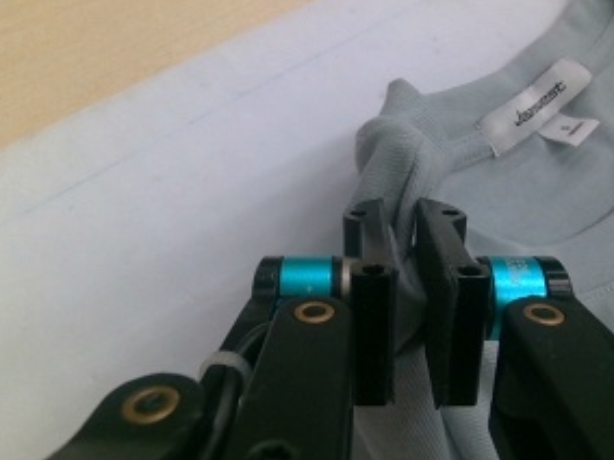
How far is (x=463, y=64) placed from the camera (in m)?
0.178

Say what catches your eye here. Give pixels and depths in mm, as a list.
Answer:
- shirt (604, 213): 146 mm
- neck label (536, 105): 162 mm

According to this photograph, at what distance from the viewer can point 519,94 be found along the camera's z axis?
165 mm

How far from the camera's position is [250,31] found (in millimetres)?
184

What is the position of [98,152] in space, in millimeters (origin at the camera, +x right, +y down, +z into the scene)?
(-66, -25, 159)

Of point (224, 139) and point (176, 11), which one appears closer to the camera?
point (224, 139)

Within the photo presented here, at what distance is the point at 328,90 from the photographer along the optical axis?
0.562 feet

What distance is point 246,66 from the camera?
176 millimetres

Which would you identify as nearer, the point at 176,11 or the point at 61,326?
the point at 61,326

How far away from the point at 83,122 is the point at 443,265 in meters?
0.133

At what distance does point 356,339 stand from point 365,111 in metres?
0.106

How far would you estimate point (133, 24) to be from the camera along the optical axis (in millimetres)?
202

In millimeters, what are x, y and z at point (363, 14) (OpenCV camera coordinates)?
(23, -87, 189)

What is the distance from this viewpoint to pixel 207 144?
161 mm

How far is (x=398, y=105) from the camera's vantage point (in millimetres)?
155

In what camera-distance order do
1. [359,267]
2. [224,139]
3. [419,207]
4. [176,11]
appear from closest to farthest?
[359,267]
[419,207]
[224,139]
[176,11]

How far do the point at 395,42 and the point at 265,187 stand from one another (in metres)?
0.082

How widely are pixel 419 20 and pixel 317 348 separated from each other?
16.5 centimetres
